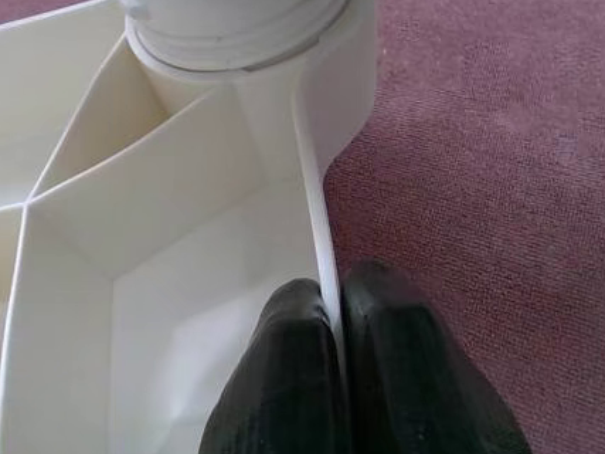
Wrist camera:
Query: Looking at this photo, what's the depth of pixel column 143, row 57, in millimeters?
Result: 130
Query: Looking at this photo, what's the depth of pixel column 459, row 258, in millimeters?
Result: 169
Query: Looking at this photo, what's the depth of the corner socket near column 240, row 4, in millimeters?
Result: 108
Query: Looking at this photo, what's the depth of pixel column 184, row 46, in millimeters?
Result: 119
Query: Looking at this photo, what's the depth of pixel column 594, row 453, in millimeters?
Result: 135
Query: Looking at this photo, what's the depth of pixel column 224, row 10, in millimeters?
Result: 108
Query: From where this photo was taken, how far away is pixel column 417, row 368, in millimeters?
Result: 64
